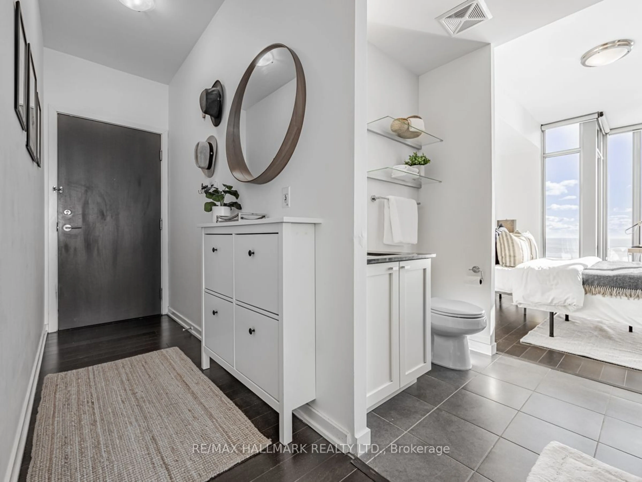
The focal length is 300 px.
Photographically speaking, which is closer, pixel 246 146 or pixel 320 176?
pixel 320 176

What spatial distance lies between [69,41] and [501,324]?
500 centimetres

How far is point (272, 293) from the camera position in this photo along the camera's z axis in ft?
4.48

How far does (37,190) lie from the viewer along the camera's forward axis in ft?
7.07

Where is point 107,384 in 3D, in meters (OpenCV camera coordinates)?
(-1.28, 0.86, 1.79)

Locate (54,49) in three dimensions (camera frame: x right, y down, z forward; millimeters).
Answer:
(-2607, -1869, 2916)

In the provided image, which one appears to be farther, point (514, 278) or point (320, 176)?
point (514, 278)

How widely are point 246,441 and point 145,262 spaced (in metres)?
2.72

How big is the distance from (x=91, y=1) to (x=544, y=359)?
4.38m

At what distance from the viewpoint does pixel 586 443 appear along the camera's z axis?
129 cm

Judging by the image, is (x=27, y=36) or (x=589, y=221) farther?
(x=589, y=221)

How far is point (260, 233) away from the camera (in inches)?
57.2

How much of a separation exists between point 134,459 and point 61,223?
8.91 feet

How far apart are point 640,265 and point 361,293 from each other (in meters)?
3.22

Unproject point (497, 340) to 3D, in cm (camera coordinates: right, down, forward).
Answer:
(156, 87, 262)

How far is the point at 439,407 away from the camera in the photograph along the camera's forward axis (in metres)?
1.58

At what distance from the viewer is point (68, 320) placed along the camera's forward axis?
9.73 feet

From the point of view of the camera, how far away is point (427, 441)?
1.32 metres

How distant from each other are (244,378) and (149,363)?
939mm

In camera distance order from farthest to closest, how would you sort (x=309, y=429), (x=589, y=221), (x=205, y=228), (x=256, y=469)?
1. (x=589, y=221)
2. (x=205, y=228)
3. (x=309, y=429)
4. (x=256, y=469)

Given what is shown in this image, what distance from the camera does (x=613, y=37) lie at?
8.48 feet

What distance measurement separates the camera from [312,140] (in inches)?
58.6

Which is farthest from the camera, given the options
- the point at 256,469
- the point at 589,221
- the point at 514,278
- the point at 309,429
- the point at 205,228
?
the point at 589,221
